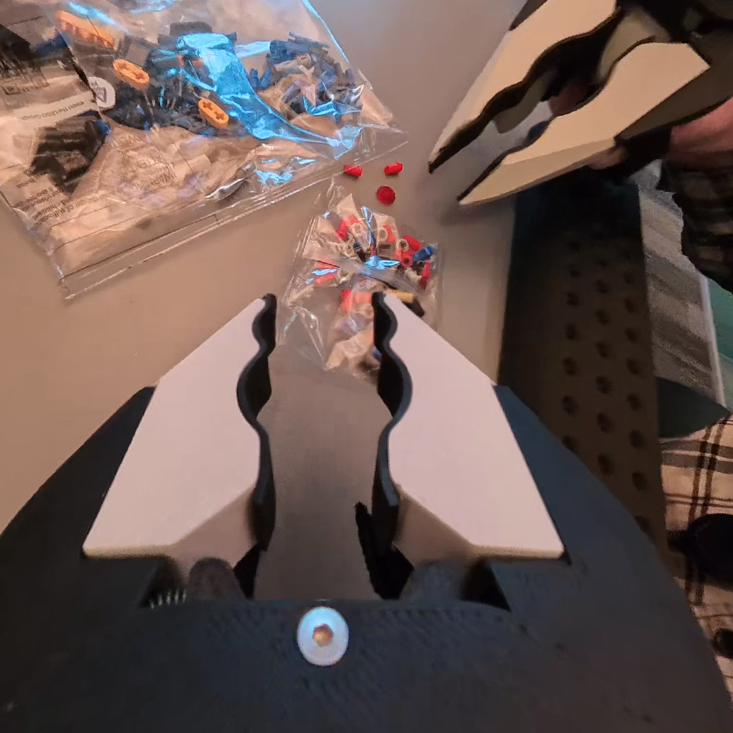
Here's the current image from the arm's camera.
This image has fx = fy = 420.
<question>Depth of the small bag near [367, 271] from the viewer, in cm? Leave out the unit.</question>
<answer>20.5</answer>
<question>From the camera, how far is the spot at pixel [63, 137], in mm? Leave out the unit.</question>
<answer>151</answer>
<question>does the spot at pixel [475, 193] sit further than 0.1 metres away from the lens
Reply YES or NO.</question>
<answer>YES</answer>
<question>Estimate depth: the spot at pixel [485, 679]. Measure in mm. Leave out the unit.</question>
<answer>49</answer>
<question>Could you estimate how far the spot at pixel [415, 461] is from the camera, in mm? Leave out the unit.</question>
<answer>78</answer>
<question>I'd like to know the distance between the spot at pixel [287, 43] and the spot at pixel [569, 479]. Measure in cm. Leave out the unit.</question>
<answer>26.6</answer>
